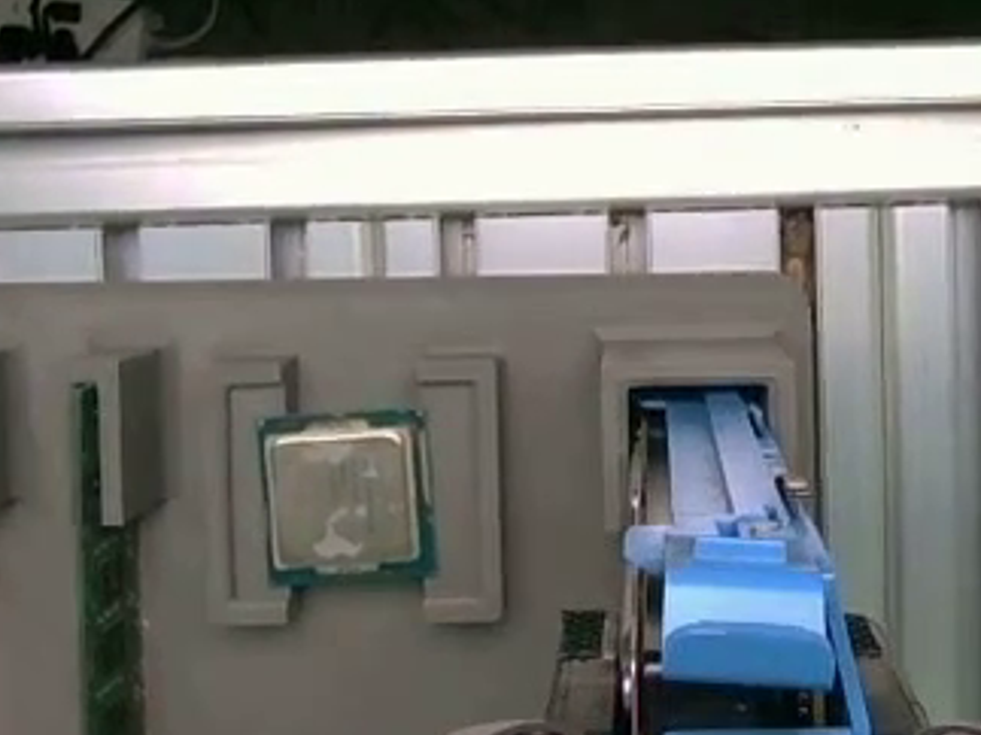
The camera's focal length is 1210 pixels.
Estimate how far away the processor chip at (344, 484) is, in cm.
27.1
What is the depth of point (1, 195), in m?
0.282
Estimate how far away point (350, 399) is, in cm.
27.1
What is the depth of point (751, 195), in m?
0.284
